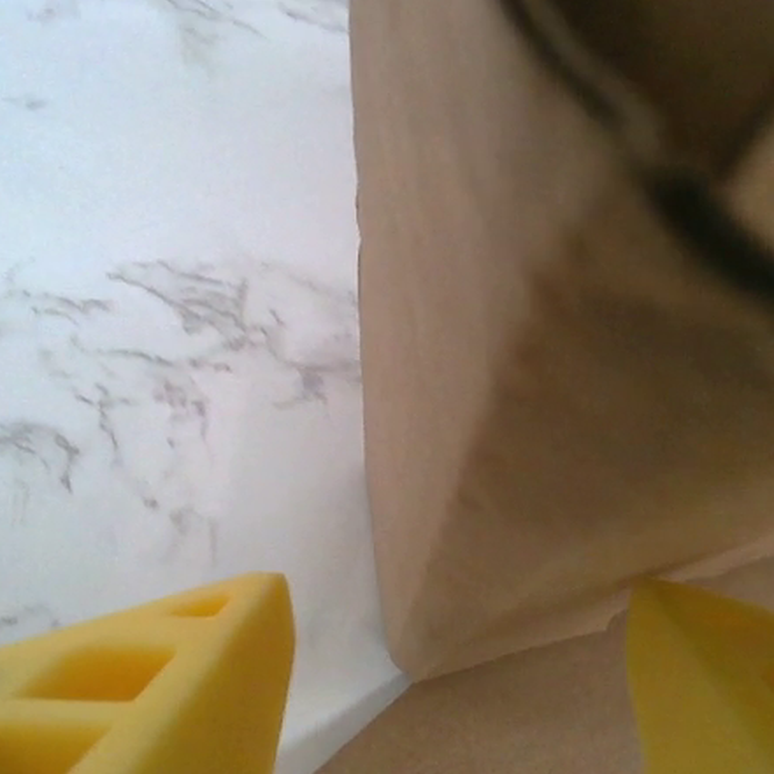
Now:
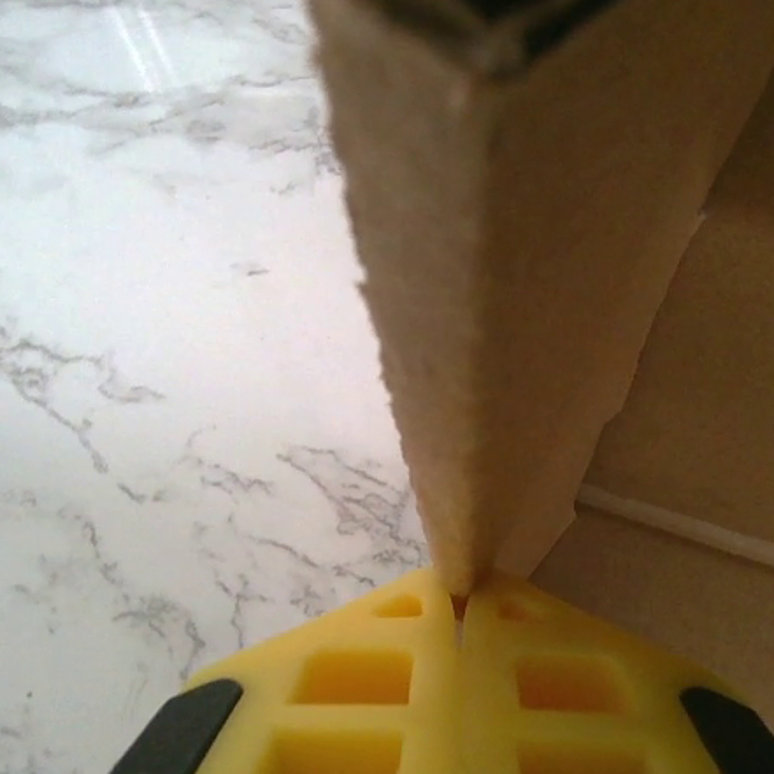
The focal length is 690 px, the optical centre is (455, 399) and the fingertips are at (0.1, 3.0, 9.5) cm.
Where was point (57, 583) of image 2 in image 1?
out of view
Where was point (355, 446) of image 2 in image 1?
[186, 255]
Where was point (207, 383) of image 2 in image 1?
[13, 219]
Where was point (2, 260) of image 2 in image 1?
out of view
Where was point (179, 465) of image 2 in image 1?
[5, 301]
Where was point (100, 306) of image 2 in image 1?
out of view
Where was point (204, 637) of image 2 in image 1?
[76, 445]
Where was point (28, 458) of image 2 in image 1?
out of view
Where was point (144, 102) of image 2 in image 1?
out of view
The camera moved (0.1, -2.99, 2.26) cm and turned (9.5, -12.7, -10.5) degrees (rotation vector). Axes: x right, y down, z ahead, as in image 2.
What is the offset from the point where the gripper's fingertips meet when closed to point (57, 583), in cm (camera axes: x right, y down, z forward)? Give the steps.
Same point in image 1: out of view, so can't triangulate
Estimated depth: about 17.0 cm
Right of the camera: about -10.0 cm
Down from the camera: about 4.6 cm
From the fingertips = (right, down, depth) - fingertips = (-10.0, 4.6, 17.0) - (0.1, 3.0, 9.5) = (-10.1, 1.6, 7.5) cm
If I closed now, would that point be between the fingertips? no
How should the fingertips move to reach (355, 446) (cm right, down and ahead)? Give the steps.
Same point in image 1: (186, 255)
Lens distortion: small
Corrected for the turn = (186, 255) rotated by (-9.5, 12.7, 10.5) degrees = (372, 346)
Parallax in y = 346 - 446 = -100 px
Pixels from centre = 346 - 399 = -53 px
Depth = (focal length * move down - pixels from centre * move ahead) / parallax = (690 * (-2.99) - (-53) * 2.26) / (-100) = (-2063.1 - (-119.78)) / (-100) = -1943.32 / (-100) = 19.4 cm
Right of the camera = (x - centre x) * depth / focal length = (355 - 455) * 19.4 / 690 = -2.8 cm
Down from the camera = (y - centre y) * depth / focal length = (446 - 399) * 19.4 / 690 = 1.3 cm
From the fingertips = (right, down, depth) - fingertips = (-2.8, 1.3, 19.4) - (0.1, 3.0, 9.5) = (-2.9, -1.7, 9.9) cm
If I closed now, would that point be between the fingertips? no
